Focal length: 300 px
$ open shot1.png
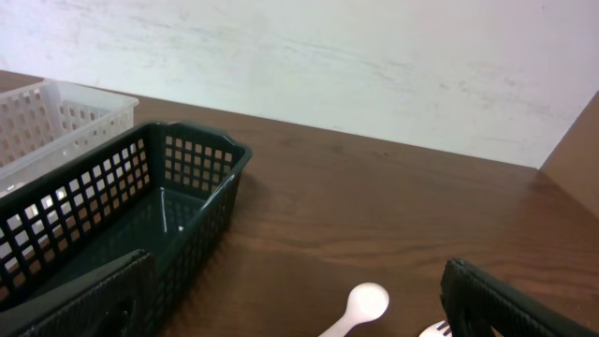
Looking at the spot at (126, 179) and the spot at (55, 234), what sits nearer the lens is the spot at (55, 234).
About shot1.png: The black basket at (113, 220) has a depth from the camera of 31 centimeters.
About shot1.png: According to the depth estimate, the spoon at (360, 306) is 28 centimeters from the camera.
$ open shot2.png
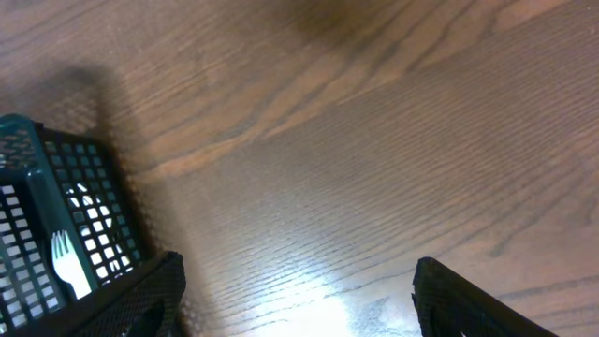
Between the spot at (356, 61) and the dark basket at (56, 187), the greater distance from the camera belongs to the spot at (356, 61).
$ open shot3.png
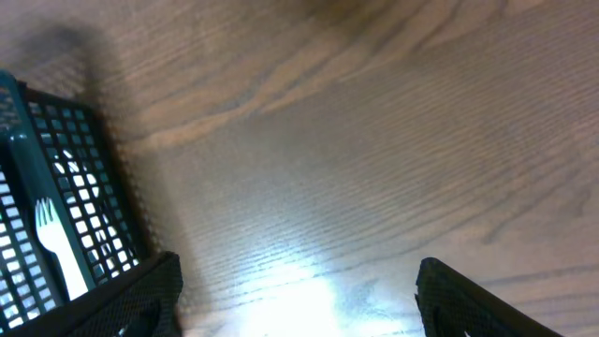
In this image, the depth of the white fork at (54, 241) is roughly 30 centimeters.
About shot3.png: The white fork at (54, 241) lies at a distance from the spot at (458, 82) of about 41 centimeters.
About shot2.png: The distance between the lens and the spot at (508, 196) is 26 centimeters.
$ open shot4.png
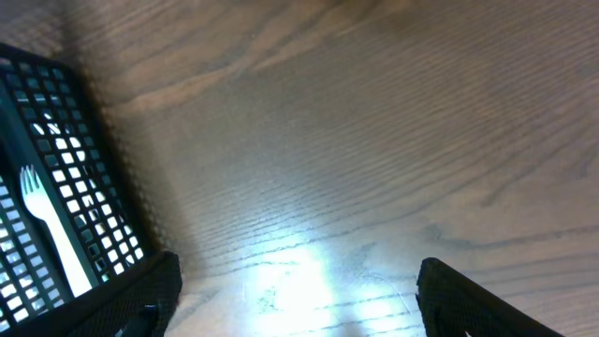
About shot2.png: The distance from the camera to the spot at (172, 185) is 30 centimeters.
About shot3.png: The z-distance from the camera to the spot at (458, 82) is 26 centimeters.
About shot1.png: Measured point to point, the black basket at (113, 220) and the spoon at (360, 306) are 26 centimeters apart.
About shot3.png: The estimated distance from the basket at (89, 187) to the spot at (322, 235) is 21 centimeters.
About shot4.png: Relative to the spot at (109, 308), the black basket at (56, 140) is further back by 16 centimeters.
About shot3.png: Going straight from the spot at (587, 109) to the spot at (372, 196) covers 19 centimeters.
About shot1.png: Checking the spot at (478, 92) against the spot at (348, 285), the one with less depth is the spot at (348, 285).
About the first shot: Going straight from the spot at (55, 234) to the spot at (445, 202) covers 49 centimeters.
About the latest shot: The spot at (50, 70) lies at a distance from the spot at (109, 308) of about 27 centimeters.
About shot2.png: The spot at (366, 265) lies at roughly 28 centimeters from the camera.
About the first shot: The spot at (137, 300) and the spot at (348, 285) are 25 centimeters apart.
